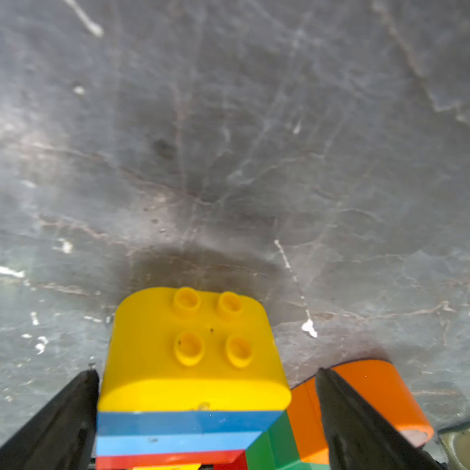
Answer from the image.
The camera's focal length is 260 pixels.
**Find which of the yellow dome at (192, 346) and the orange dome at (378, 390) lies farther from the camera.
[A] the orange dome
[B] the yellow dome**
[A]

